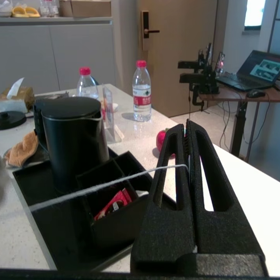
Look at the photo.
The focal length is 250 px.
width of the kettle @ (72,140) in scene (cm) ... 12.2
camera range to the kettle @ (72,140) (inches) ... 19.8
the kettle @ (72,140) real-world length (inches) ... 6.8
